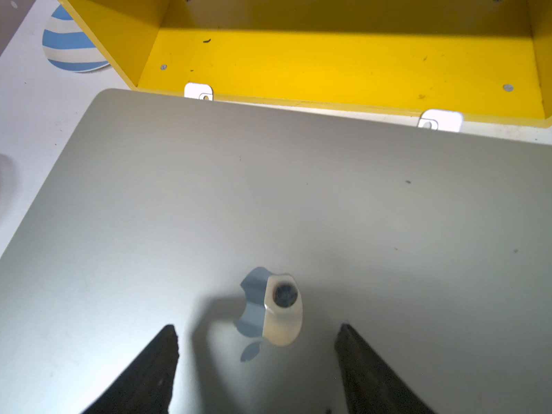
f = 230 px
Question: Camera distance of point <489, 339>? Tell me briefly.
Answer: Maybe 10.3cm.

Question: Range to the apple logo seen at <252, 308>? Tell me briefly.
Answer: Somewhere near 10.7cm.

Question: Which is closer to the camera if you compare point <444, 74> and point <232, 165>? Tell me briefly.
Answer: Should be point <232, 165>.

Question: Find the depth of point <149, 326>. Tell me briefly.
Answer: Point <149, 326> sits about 10.5cm away.

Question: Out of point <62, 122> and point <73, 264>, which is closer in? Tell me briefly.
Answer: Point <73, 264>, by the look of it.

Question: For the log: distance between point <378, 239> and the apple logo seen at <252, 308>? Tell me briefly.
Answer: Straight line: 6.7cm.

